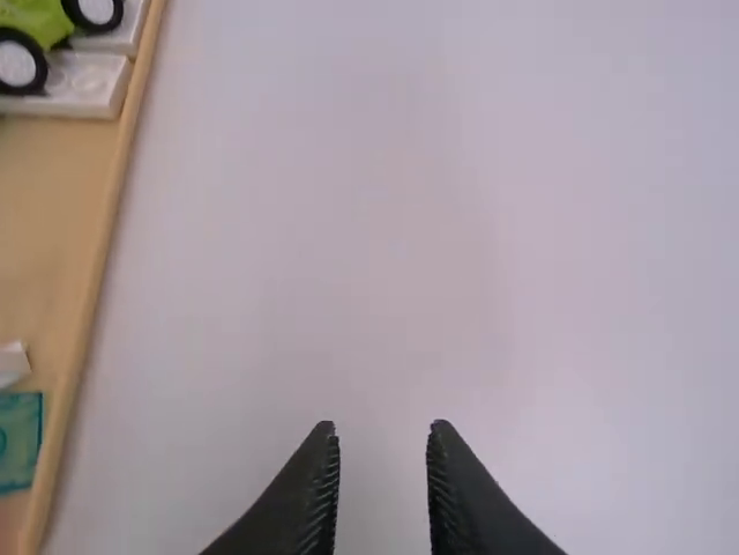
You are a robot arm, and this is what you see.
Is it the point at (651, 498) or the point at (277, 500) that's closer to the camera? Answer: point at (277, 500)
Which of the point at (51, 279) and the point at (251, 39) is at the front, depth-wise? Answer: point at (51, 279)
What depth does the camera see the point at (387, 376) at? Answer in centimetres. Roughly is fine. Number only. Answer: 17
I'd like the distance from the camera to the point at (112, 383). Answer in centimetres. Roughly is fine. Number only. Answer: 17
